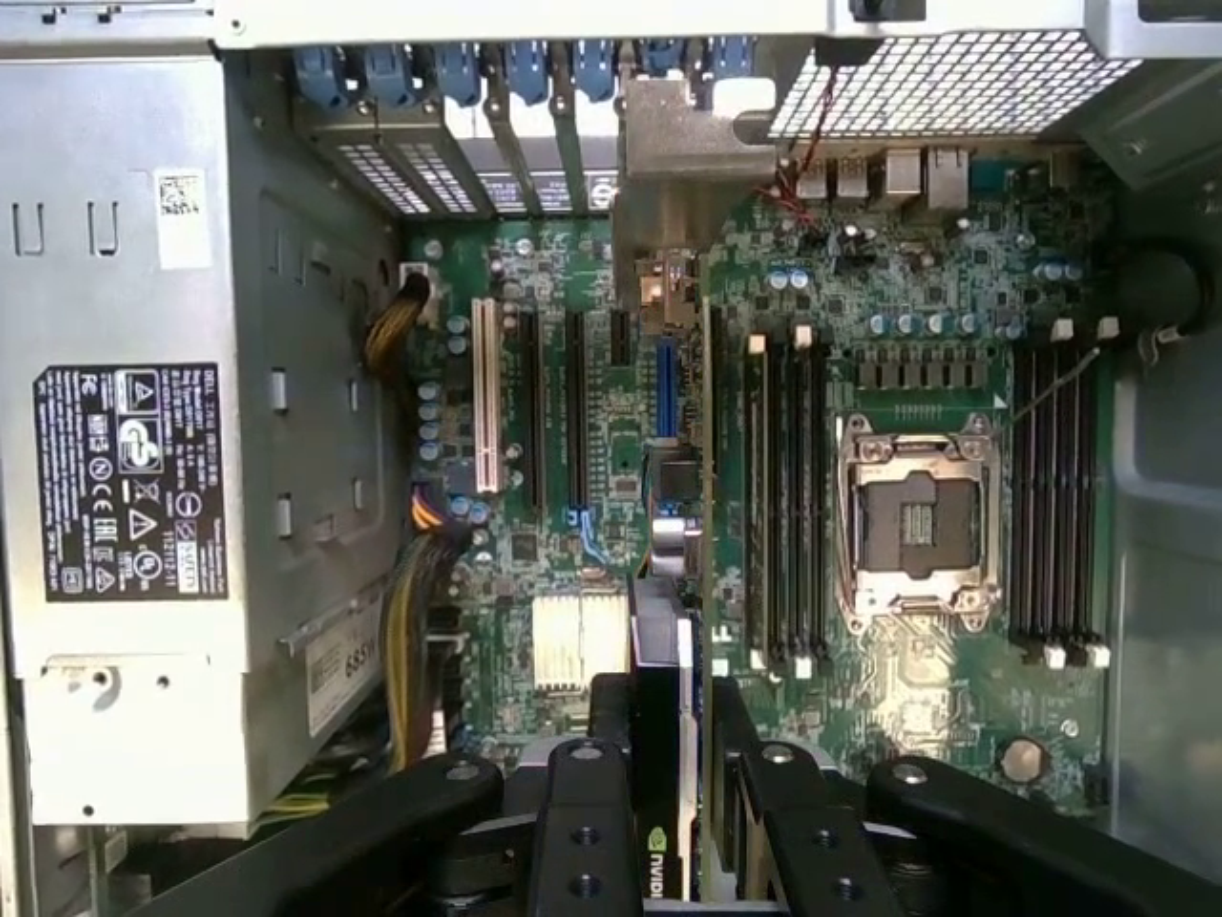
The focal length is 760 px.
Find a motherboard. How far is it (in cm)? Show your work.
Location: (850, 367)
Edge pixels: (421, 494), (1108, 488)
Apparent size = √((1108 - 421)² + (494 - 488)²) = 687 px
True size ≈ 31.3 cm
Distance = focal length × true size / apparent size = 760 × 31.3 / 687 = 34.6 cm
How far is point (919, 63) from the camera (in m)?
0.240
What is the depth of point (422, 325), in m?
0.343
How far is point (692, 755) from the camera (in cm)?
14.9
